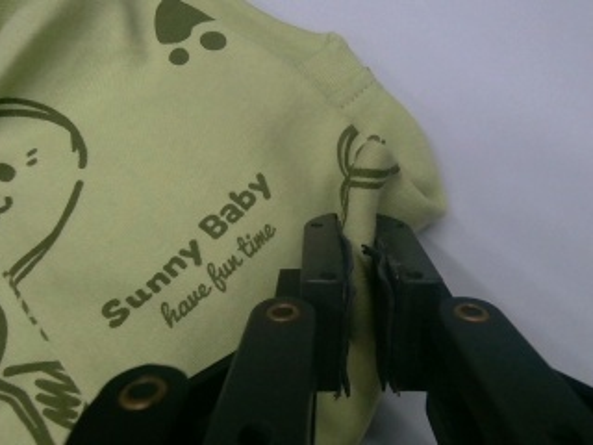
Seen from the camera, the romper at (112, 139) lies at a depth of 10 centimetres.
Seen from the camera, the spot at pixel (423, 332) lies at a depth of 7 centimetres.
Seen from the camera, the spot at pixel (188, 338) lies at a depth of 9 centimetres.
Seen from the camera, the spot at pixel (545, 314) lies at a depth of 10 centimetres.
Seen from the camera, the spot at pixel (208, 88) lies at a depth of 10 centimetres.
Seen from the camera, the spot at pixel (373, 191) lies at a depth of 9 centimetres.
